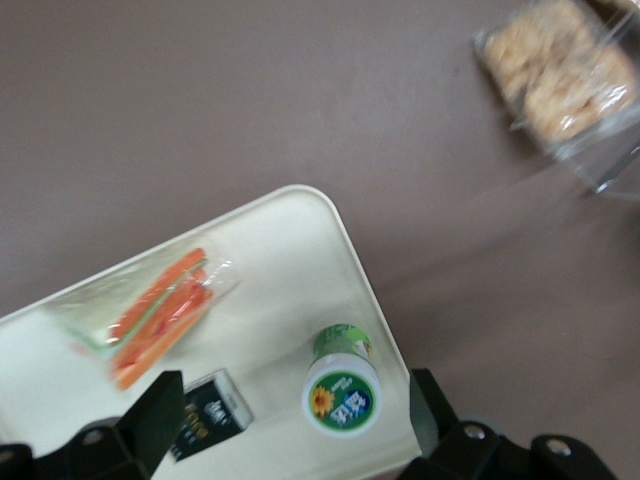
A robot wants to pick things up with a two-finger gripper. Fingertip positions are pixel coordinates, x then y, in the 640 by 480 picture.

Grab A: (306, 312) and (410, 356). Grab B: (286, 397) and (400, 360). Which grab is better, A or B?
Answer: B

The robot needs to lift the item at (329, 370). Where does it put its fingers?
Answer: [[292, 375], [393, 380]]

